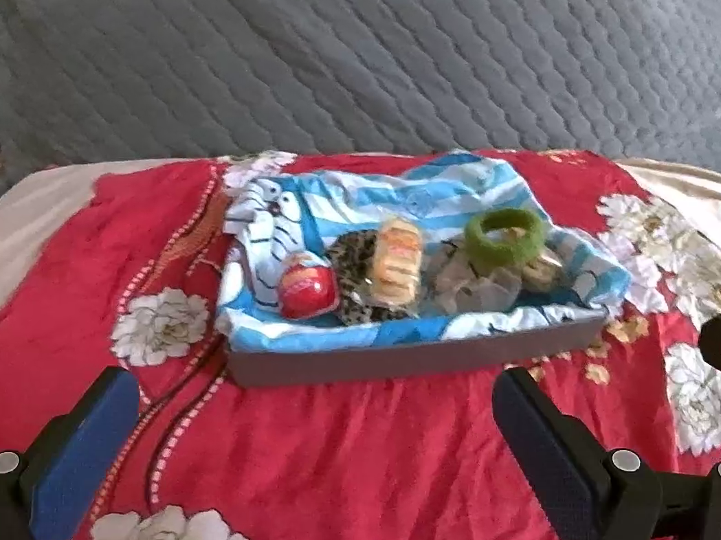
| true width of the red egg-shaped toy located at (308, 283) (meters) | 0.047 |
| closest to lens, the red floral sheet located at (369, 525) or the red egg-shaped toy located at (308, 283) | red floral sheet |
